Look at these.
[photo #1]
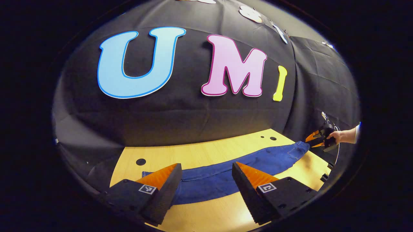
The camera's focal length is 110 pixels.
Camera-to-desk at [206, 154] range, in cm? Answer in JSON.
{"answer_cm": 49}
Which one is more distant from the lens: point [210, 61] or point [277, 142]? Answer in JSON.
{"answer": "point [277, 142]"}
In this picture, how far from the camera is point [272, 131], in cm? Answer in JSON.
{"answer_cm": 74}
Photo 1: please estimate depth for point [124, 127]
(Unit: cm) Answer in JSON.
{"answer_cm": 34}
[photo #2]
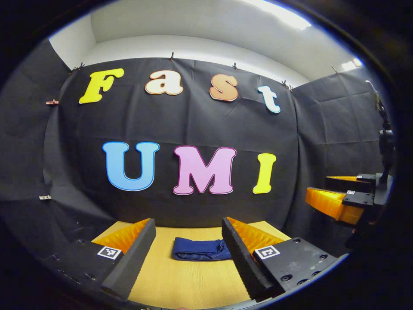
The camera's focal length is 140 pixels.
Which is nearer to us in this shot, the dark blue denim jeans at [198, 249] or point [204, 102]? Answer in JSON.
{"answer": "dark blue denim jeans at [198, 249]"}
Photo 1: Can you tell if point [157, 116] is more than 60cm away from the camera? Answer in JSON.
{"answer": false}
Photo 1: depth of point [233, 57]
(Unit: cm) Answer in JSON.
{"answer_cm": 35}
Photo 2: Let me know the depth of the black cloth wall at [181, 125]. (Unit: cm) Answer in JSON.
{"answer_cm": 73}
